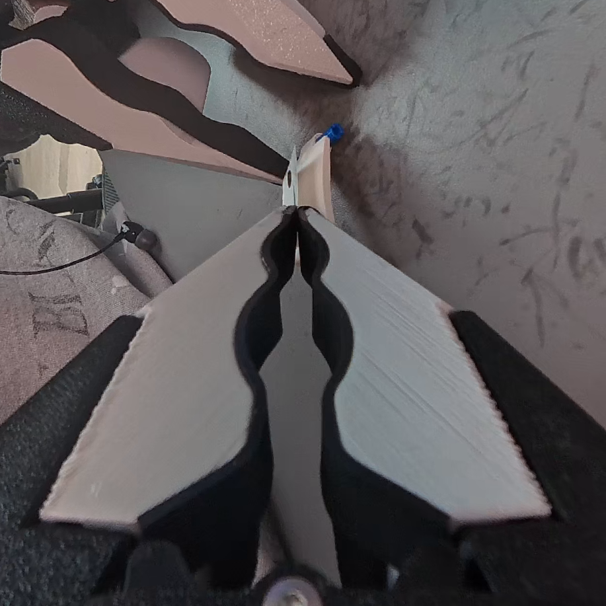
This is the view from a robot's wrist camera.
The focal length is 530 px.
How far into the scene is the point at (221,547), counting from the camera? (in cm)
~7.7cm

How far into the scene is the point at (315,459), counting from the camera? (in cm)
~22.2cm

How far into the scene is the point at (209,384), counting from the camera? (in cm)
~8.2cm

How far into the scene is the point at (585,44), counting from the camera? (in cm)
~10.2cm

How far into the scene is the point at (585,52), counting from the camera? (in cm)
~10.3cm

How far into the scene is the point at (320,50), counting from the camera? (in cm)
~14.3cm

